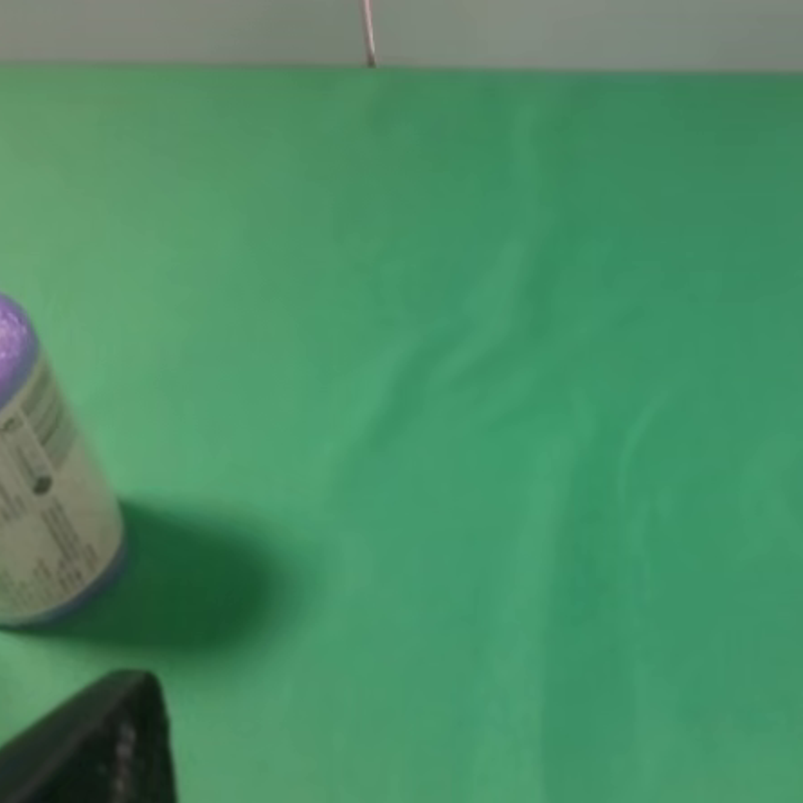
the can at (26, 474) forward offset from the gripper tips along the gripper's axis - 8.5 in
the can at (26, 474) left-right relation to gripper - left
